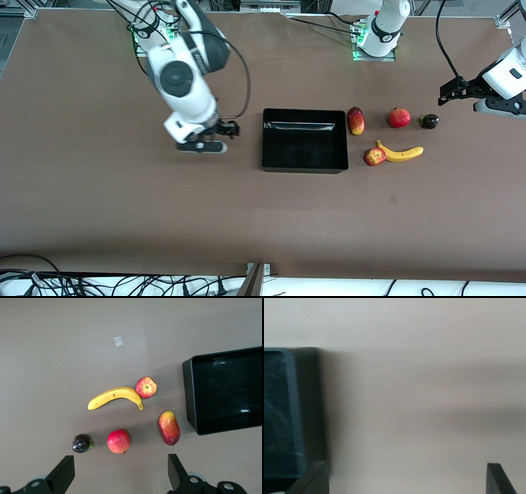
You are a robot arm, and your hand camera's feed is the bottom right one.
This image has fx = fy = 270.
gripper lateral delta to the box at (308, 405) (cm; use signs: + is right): -15.9
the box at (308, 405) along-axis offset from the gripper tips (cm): 22.2
